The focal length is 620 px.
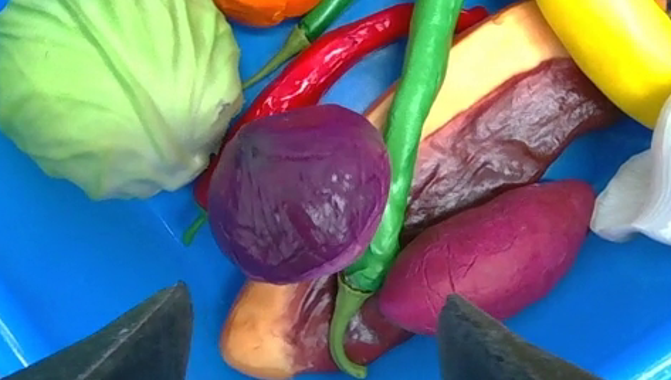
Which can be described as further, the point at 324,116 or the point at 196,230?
the point at 196,230

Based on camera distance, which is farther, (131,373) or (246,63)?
(246,63)

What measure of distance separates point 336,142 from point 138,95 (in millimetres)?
76

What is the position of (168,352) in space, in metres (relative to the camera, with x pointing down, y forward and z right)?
(0.034, 0.127, -0.035)

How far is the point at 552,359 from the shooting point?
3.92 inches

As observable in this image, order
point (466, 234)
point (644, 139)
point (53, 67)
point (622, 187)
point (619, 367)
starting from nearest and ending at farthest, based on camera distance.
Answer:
point (619, 367), point (53, 67), point (466, 234), point (622, 187), point (644, 139)

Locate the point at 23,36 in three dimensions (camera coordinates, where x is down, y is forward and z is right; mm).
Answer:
(-55, 220, -112)

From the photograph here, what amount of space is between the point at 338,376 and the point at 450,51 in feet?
0.521

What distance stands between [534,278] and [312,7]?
148mm

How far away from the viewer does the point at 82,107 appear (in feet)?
0.716

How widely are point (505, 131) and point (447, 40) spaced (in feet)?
0.177

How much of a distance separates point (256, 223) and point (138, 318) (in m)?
0.085

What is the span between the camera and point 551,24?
26.2cm

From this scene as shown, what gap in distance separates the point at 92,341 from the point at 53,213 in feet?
0.503

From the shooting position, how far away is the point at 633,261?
236 mm

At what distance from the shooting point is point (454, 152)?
0.922ft

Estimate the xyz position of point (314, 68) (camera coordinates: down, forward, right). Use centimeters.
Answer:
(-5.3, 27.5, -1.0)

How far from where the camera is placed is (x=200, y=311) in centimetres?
29.7

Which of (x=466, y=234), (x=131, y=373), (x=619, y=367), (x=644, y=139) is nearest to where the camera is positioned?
(x=131, y=373)

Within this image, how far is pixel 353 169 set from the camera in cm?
20.1

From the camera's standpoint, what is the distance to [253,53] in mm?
296

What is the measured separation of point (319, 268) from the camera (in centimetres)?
20.6

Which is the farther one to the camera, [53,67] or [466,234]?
[466,234]
